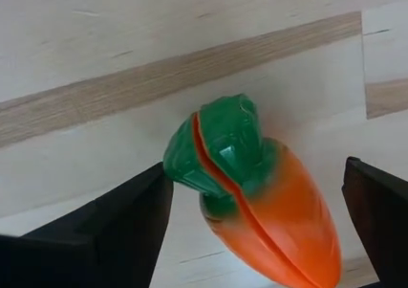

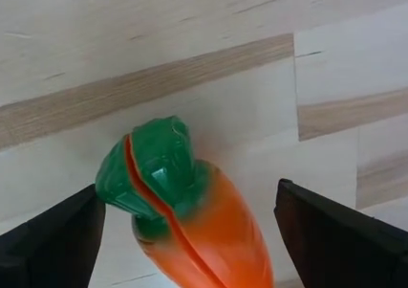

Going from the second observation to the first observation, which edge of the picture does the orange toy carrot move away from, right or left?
left
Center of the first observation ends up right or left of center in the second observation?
left
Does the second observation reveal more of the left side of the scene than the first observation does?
no
